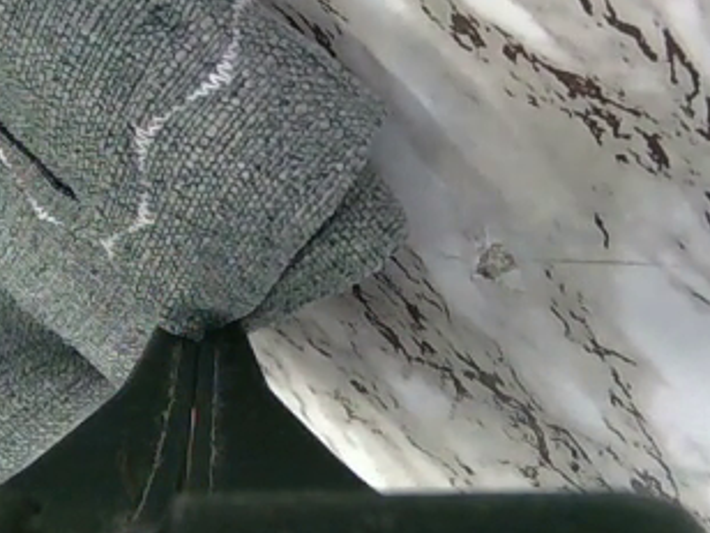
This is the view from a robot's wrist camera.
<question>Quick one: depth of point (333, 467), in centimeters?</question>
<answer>8.7 cm or so.</answer>
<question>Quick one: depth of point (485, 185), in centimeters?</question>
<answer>12.0 cm or so.</answer>
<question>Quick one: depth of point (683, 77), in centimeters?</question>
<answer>10.1 cm or so.</answer>
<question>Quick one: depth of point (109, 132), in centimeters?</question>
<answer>11.8 cm or so.</answer>
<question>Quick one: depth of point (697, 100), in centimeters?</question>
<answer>10.2 cm or so.</answer>
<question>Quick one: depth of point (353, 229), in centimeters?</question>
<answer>11.6 cm or so.</answer>
